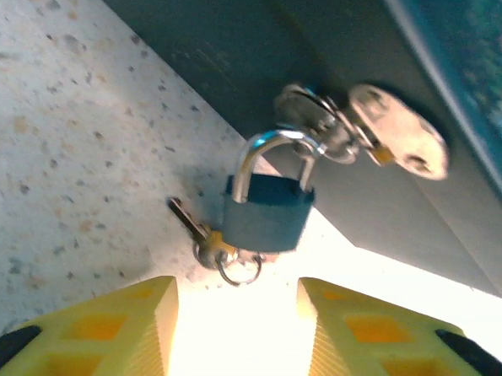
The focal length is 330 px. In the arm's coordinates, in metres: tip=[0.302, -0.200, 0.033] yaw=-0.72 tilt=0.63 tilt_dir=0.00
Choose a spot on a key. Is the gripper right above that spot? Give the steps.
Key: at (188, 220)
Spot straight below the gripper: (208, 271)
Error right in the picture ~ -0.007 m
Error up in the picture ~ 0.017 m
Picture right, in the arm's axes = (cos(yaw), sin(yaw)) = (cos(-0.72), sin(-0.72)) = (0.752, -0.659)
Picture up, in the arm's axes = (-sin(yaw), cos(yaw)) = (0.659, 0.752)
Move = error right * picture right + error up * picture up = -0.007 * (0.752, -0.659) + 0.017 * (0.659, 0.752) = (0.006, 0.017) m
Goal = tip + move = (0.302, -0.200) + (0.006, 0.017) = (0.308, -0.183) m
Distance to move = sqrt(0.006**2 + 0.017**2) = 0.018 m
Lined up (within 0.02 m)? 0.018 < 0.02, so yes
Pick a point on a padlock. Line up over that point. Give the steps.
Padlock: at (267, 214)
Spot straight below the gripper: (208, 271)
Error right in the picture ~ 0.004 m
Error up in the picture ~ 0.025 m
Picture right, in the arm's axes = (cos(yaw), sin(yaw)) = (cos(-0.72), sin(-0.72)) = (0.752, -0.659)
Picture up, in the arm's axes = (-sin(yaw), cos(yaw)) = (0.659, 0.752)
Move = error right * picture right + error up * picture up = 0.004 * (0.752, -0.659) + 0.025 * (0.659, 0.752) = (0.019, 0.016) m
Goal = tip + move = (0.302, -0.200) + (0.019, 0.016) = (0.321, -0.184) m
Distance to move = sqrt(0.019**2 + 0.016**2) = 0.025 m
Lined up already (within 0.02 m)? 0.025 >= 0.02, so no
